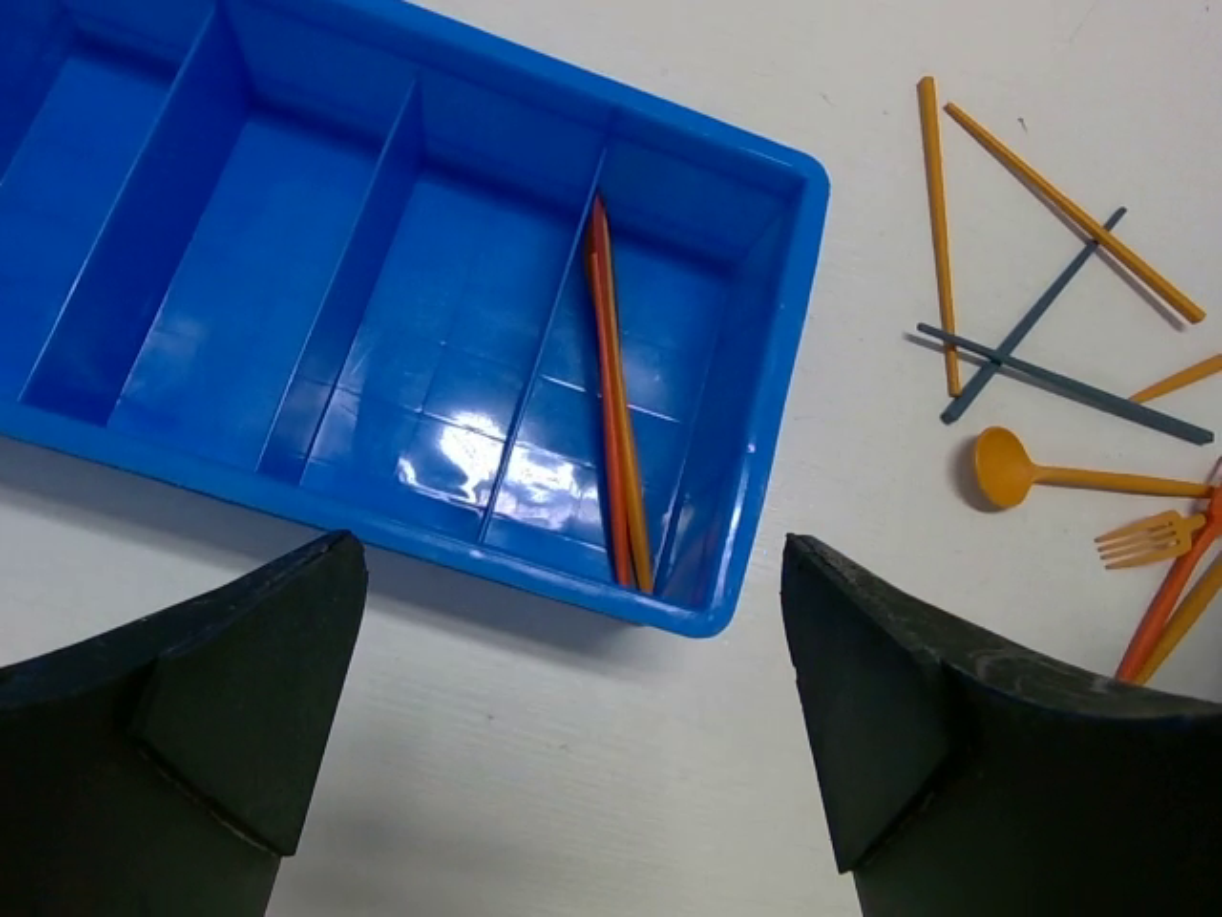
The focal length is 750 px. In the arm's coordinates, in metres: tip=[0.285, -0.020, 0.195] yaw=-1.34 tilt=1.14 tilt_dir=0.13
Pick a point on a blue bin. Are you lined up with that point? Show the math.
Blue bin: pixel (294, 295)
Going straight down, the gripper lands at: (513, 590)
Offset right in the picture ~ -0.094 m
Offset up in the picture ~ 0.134 m
Picture right, in the arm's axes = (cos(yaw), sin(yaw)) = (cos(-1.34), sin(-1.34)) = (0.229, -0.973)
Picture up, in the arm's axes = (-sin(yaw), cos(yaw)) = (0.973, 0.229)
Move = offset right * picture right + offset up * picture up = -0.094 * (0.229, -0.973) + 0.134 * (0.973, 0.229) = (0.109, 0.122) m
Target = tip + move = (0.285, -0.020) + (0.109, 0.122) = (0.394, 0.102) m
Distance to move = sqrt(0.109**2 + 0.122**2) = 0.164 m
Lined up (within 0.02 m)? 0.164 >= 0.02, so no
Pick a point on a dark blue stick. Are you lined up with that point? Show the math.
Dark blue stick: pixel (1054, 291)
Going straight down, the gripper lands at: (513, 590)
Offset right in the picture ~ 0.303 m
Offset up in the picture ~ 0.173 m
Picture right, in the arm's axes = (cos(yaw), sin(yaw)) = (cos(-1.34), sin(-1.34)) = (0.229, -0.973)
Picture up, in the arm's axes = (-sin(yaw), cos(yaw)) = (0.973, 0.229)
Move = offset right * picture right + offset up * picture up = 0.303 * (0.229, -0.973) + 0.173 * (0.973, 0.229) = (0.238, -0.255) m
Target = tip + move = (0.285, -0.020) + (0.238, -0.255) = (0.523, -0.275) m
Distance to move = sqrt(0.238**2 + (-0.255)**2) = 0.349 m
Lined up (within 0.02 m)? 0.349 >= 0.02, so no
